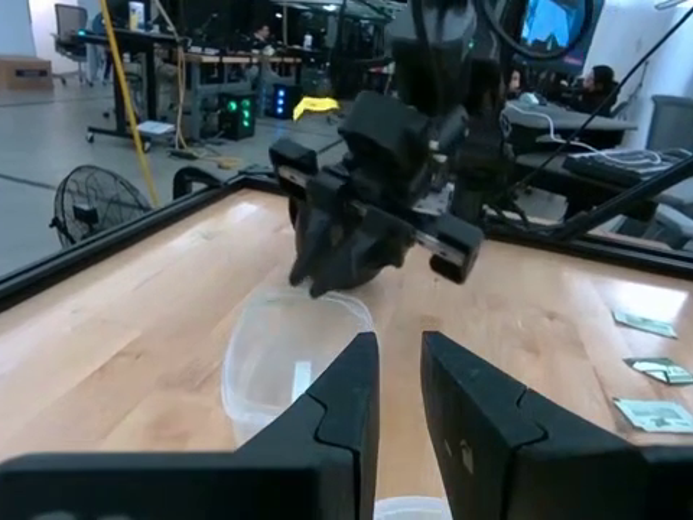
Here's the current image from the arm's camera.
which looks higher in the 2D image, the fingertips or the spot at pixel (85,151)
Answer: In the 2D image, the spot at pixel (85,151) appears higher than the fingertips.
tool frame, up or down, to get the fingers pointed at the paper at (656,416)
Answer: Move the gripper down.
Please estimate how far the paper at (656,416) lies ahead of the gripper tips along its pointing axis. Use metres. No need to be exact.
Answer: I'd say 0.21 metres.
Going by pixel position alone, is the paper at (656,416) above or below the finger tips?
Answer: In the image, the paper at (656,416) is below the finger tips.
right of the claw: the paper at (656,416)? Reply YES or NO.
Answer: YES
